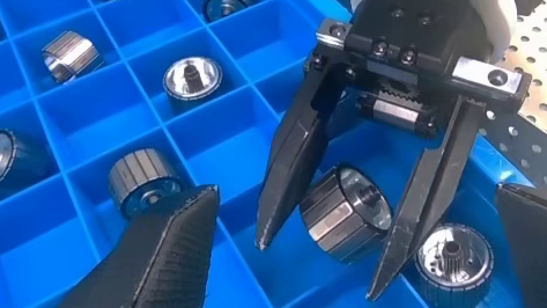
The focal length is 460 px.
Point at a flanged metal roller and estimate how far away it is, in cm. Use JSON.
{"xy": [346, 211], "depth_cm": 17.9}
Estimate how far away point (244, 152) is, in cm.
25.9
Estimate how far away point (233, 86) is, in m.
0.270
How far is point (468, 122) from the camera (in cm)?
15.6
